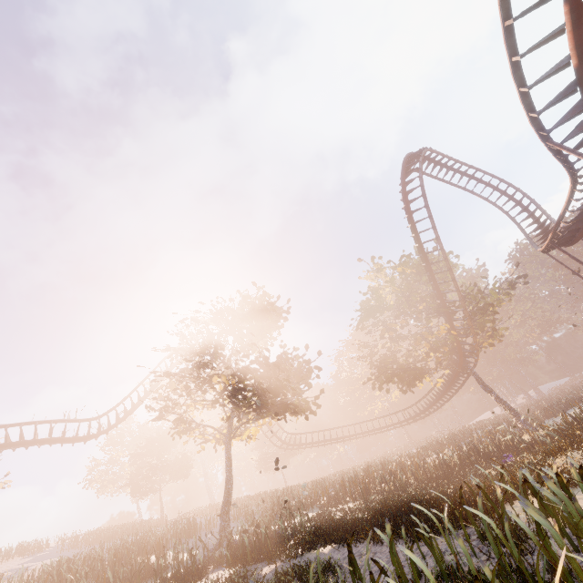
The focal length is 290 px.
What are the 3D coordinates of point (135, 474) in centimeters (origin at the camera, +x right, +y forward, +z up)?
(-2253, 4203, -2634)

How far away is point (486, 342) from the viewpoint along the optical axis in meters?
30.5

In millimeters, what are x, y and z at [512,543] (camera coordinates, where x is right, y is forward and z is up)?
(2768, 3652, -3156)

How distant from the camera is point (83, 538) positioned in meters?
32.4

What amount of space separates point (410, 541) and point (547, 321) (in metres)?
96.0

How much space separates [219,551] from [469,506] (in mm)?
10804

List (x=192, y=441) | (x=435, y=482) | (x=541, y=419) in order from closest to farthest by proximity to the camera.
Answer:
(x=435, y=482), (x=541, y=419), (x=192, y=441)

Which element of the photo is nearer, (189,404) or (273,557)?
(273,557)

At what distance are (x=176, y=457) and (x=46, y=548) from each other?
52.3 ft

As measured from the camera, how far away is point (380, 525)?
365 inches

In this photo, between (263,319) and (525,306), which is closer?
(263,319)

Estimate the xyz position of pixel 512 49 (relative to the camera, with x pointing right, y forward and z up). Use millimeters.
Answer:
(6631, 8750, 7260)

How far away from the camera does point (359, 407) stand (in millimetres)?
63469

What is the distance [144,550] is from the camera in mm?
18688

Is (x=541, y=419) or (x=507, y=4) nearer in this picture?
(x=507, y=4)

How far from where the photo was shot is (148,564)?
14570 mm

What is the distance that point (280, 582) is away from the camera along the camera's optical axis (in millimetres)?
8070

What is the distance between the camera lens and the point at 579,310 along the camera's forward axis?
7562 centimetres

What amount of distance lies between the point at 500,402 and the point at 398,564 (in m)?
27.2

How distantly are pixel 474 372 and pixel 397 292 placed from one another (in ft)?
39.6

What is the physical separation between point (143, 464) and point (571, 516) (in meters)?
52.0

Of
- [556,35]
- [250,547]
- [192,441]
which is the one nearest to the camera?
[556,35]

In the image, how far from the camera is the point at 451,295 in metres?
31.8
